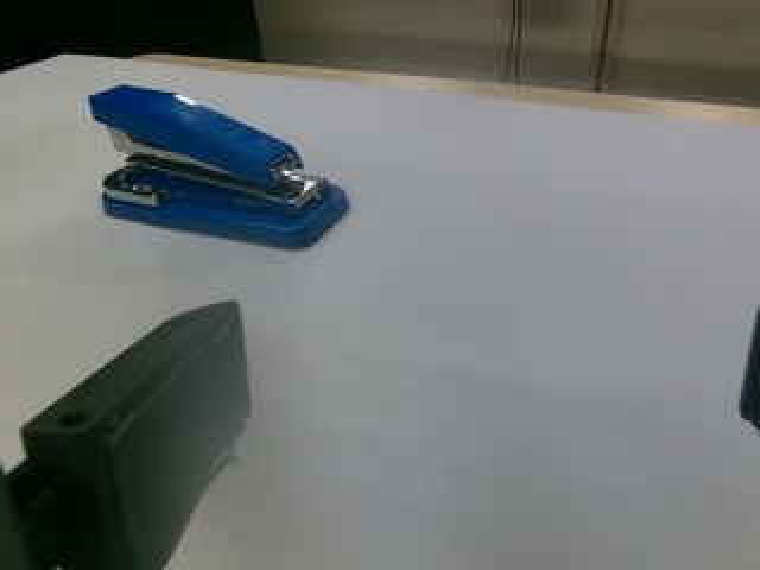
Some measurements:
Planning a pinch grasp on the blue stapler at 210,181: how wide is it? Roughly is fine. 6 centimetres
